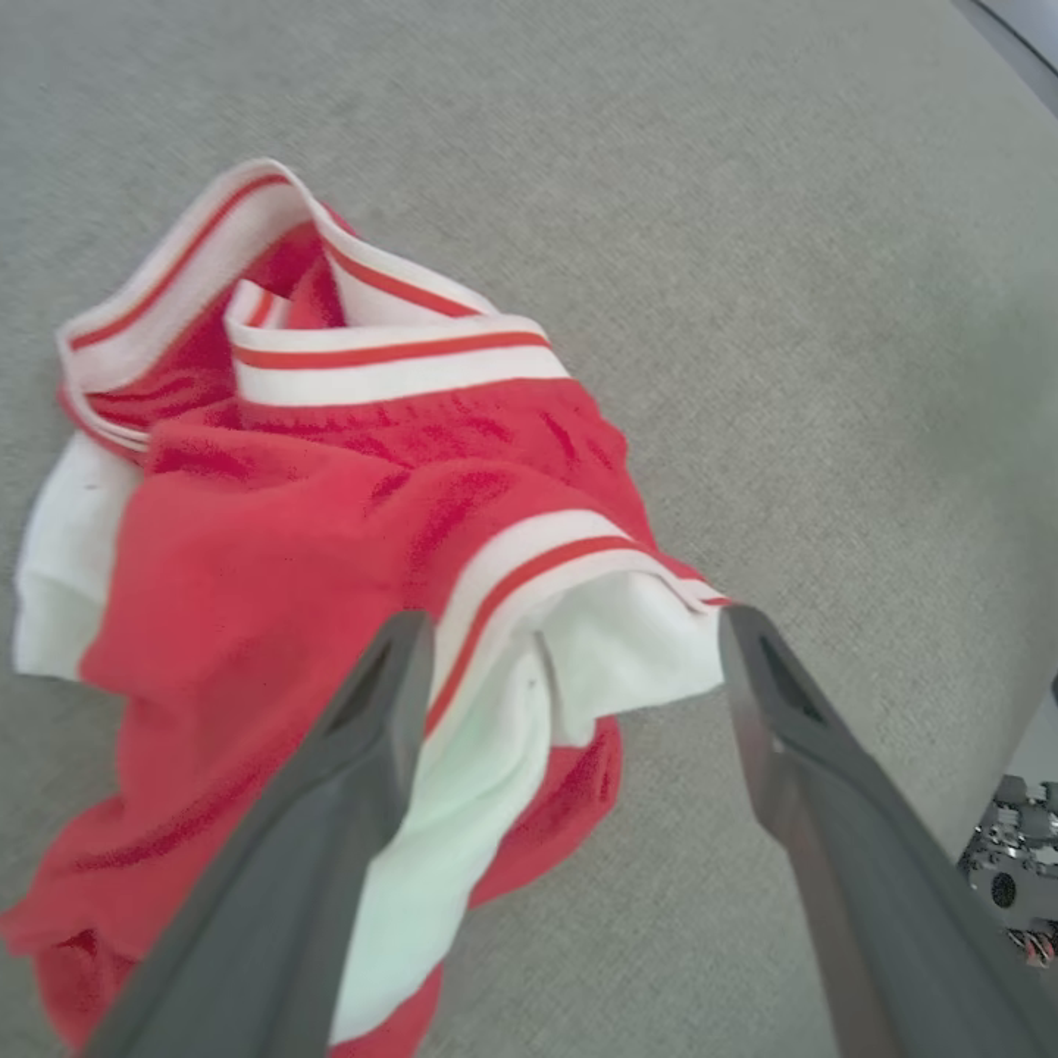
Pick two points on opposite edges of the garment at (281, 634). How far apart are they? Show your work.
Real size ≈ 16.4 cm
Opposite edges: (18, 952), (538, 327)
Apparent size = √((538 - 18)² + (952 - 327)²) = 813 px
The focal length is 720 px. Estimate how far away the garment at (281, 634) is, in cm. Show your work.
Distance from the camera = focal length × real size / apparent size = 720 × 16.4 / 813 = 14.5 cm
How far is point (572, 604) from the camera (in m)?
0.123
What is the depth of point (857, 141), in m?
0.338
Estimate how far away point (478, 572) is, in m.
0.121
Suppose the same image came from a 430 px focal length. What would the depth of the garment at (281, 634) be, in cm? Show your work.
Distance from the camera = focal length × real size / apparent size = 430 × 16.4 / 813 = 8.7 cm
